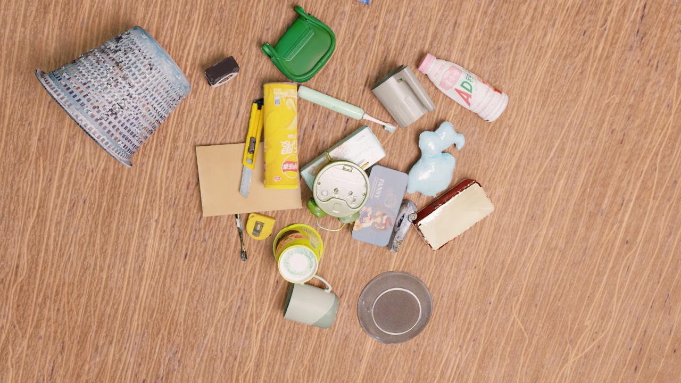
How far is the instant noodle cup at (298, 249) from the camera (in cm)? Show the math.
Opposite edges: (298, 223), (298, 283)
Actual size ≈ 12.7 cm
Size in pixels = 283 − 223 = 60 px
Focal length ≈ 490 px
Depth = focal length × actual size / size in pixels = 490 × 12.7 / 60 = 103.7 cm
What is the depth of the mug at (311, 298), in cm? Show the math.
Opposite edges: (287, 293), (338, 306)
Actual size ≈ 11.5 cm
Size in pixels = √((338 − 287)² + (306 − 293)²) = 53 px
Depth = focal length × actual size / size in pixels = 490 × 11.5 / 53 = 106.3 cm
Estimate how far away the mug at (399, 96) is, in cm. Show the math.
Opposite edges: (387, 74), (417, 119)
Actual size ≈ 11.1 cm
Size in pixels = √((417 − 387)² + (119 − 74)²) = 54 px
Depth = focal length × actual size / size in pixels = 490 × 11.1 / 54 = 100.7 cm
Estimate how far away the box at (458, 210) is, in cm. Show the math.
Opposite edges: (420, 234), (484, 190)
Actual size ≈ 17.1 cm
Size in pixels = √((484 − 420)² + (234 − 190)²) = 78 px
Depth = focal length × actual size / size in pixels = 490 × 17.1 / 78 = 107.4 cm
